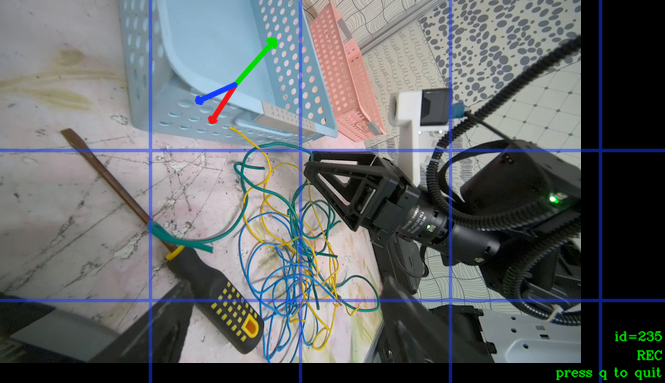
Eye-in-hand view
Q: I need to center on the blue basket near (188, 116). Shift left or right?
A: Left
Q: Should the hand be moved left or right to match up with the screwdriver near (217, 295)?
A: Left
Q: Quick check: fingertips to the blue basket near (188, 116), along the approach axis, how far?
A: 97 mm
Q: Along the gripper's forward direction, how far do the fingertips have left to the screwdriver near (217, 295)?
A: 31 mm
